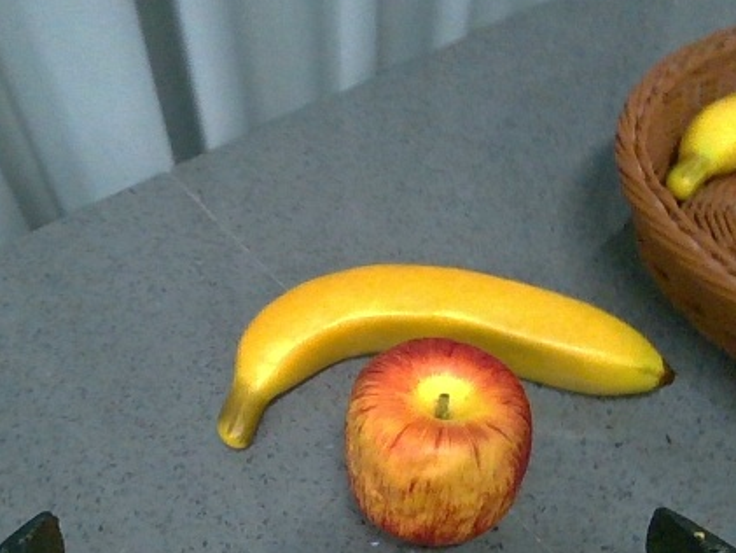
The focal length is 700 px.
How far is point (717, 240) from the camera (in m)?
0.35
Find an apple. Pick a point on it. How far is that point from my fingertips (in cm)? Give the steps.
Where the fingertips would meet: pixel (338, 521), depth ≈ 10.2 cm
Apple: pixel (439, 441), depth ≈ 22.9 cm
Ahead = object depth − fingertip depth = 22.9 − 10.2 = 12.7 cm
Right of the fingertips ≈ 4.4 cm
Down from the fingertips ≈ 0.1 cm
Total distance = √(ahead² + right² + down²) = √(12.7² + 4.4² + 0.1²) = 13.4 cm
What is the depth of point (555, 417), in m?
0.31
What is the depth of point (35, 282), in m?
0.40
